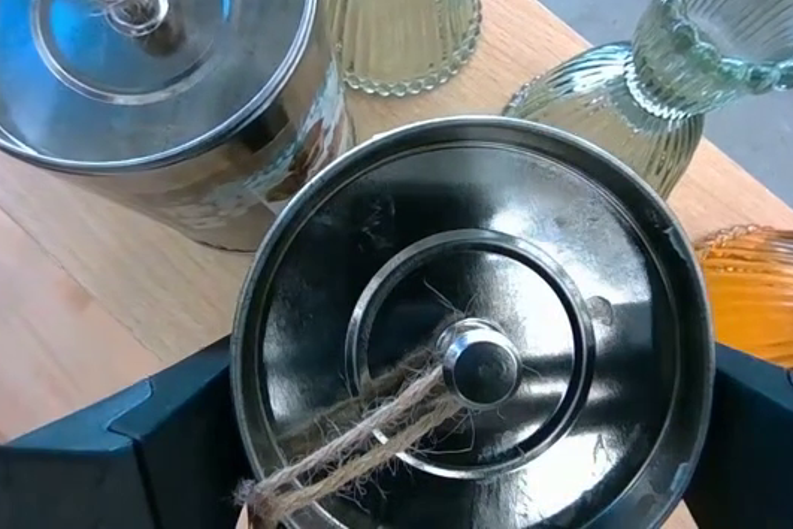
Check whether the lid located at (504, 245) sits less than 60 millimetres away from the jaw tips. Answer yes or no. yes
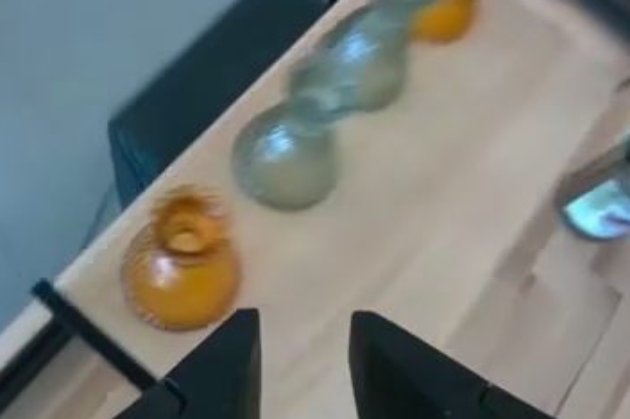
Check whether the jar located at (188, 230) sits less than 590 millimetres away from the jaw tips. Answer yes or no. yes
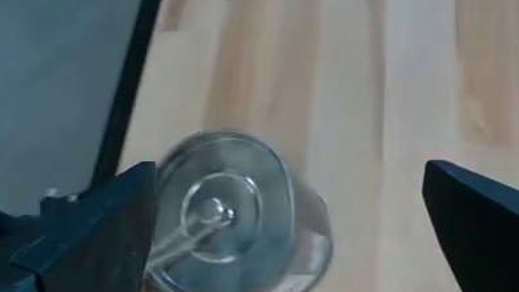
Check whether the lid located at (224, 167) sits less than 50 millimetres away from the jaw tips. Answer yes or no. no
